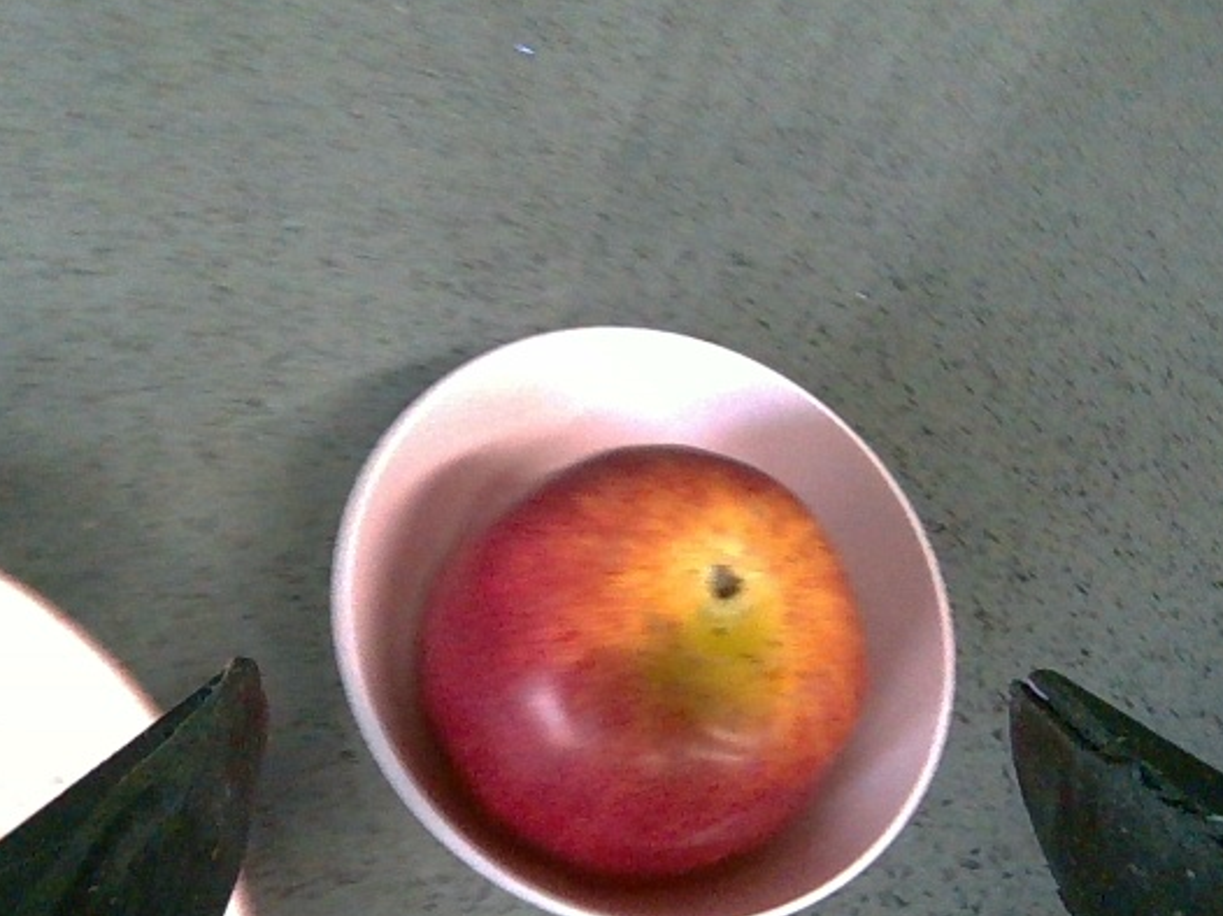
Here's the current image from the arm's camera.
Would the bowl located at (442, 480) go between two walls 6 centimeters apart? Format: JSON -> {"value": false}
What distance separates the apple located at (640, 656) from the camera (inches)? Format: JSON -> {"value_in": 5.5}
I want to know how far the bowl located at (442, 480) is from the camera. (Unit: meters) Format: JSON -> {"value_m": 0.187}
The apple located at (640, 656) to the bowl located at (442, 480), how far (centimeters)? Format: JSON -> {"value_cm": 6.5}
